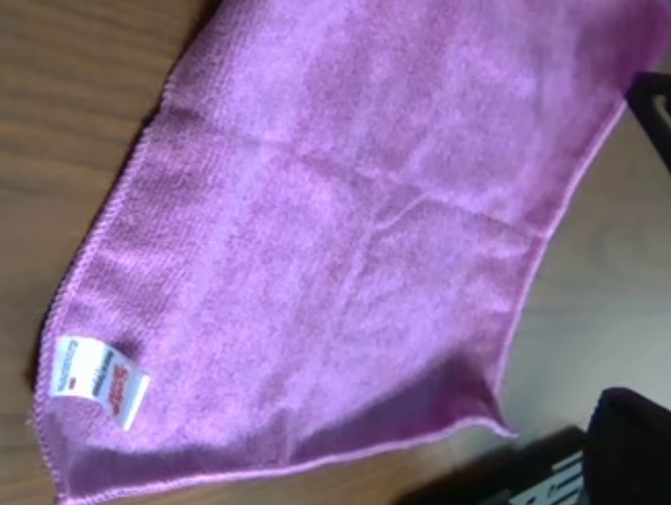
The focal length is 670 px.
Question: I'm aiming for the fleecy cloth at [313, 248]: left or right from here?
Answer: right

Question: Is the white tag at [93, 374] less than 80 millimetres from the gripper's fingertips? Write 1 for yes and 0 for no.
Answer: 0

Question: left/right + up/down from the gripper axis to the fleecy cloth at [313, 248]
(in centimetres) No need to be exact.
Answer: right 2, then down 8

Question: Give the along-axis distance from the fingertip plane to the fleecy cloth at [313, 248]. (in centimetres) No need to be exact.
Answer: 18

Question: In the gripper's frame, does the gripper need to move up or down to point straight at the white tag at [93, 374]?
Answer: down

